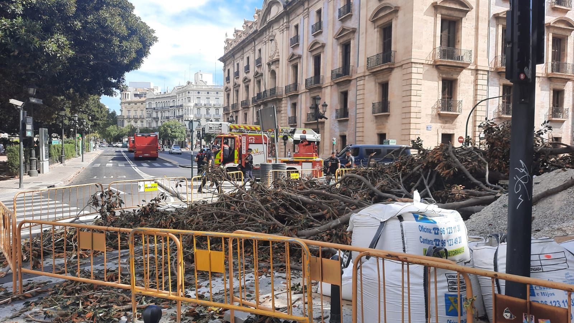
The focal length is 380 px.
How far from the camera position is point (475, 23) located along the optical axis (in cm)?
2398

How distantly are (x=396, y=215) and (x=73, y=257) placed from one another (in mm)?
5014

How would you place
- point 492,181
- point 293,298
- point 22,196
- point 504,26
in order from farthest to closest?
point 504,26 → point 22,196 → point 492,181 → point 293,298

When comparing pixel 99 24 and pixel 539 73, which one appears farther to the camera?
pixel 539 73

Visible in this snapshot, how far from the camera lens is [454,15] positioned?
2355cm

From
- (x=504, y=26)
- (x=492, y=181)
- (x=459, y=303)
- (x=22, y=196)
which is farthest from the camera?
(x=504, y=26)

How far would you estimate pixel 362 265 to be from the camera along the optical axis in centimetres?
313

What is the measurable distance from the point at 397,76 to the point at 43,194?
65.6 feet

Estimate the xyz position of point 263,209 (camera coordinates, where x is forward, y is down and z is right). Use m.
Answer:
(6.00, 0.76, -0.38)

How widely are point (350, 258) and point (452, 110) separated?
23.1m

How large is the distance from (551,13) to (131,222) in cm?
3036

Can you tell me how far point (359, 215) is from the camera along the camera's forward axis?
11.5 feet

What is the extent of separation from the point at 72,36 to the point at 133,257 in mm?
12808

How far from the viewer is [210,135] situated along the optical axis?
209ft

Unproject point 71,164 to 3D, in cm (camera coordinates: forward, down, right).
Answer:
(3070, 22, -1760)

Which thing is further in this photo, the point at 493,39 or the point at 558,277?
the point at 493,39

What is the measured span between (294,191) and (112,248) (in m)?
3.22

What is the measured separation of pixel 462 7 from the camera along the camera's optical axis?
23.5m

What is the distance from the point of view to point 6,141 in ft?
82.3

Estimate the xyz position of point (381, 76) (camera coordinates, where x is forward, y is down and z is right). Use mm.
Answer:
(25219, -5684, 6309)

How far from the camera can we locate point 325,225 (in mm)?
5293

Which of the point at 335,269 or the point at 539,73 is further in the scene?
the point at 539,73

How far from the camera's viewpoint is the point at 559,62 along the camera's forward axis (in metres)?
26.6
